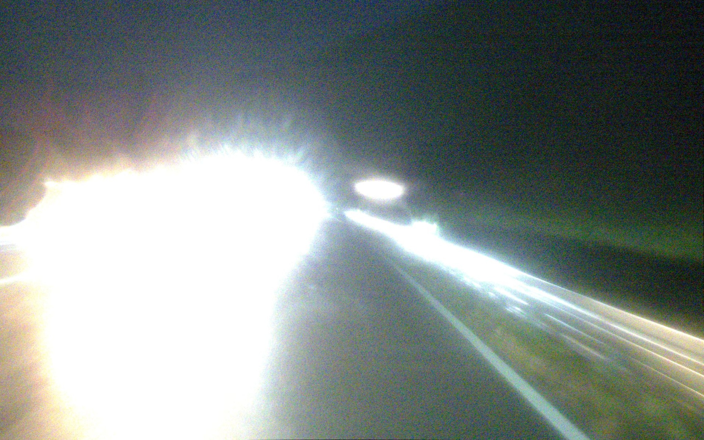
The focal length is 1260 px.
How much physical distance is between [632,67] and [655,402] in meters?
22.7

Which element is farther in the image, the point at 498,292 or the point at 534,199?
the point at 534,199

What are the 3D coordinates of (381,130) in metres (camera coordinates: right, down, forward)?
(2.01, -5.29, 78.63)

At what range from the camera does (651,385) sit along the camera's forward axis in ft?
28.9

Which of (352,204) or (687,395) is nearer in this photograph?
(687,395)

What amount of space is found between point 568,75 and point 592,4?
243cm

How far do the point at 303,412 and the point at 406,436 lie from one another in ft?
3.58

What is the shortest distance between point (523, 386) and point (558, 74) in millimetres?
27632

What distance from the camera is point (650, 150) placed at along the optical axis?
91.2 feet

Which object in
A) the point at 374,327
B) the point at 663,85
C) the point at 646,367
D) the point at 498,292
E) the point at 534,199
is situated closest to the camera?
the point at 646,367

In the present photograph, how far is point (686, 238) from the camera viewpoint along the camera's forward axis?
1803cm

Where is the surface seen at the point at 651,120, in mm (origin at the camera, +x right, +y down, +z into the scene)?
(6847, -2134, 28530)

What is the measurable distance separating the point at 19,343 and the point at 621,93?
21646 mm

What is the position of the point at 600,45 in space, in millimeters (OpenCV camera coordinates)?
(7404, -4991, 37037)

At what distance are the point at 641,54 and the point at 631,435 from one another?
23.4m

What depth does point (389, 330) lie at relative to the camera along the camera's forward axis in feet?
49.9

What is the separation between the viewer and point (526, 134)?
4140cm

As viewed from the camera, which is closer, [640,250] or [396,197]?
[640,250]

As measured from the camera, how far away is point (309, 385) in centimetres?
1054

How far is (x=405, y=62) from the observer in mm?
78160

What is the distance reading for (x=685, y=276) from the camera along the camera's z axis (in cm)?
1557

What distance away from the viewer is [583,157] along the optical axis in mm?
35394

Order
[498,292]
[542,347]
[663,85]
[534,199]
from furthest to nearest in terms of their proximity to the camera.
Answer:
[534,199] → [663,85] → [498,292] → [542,347]
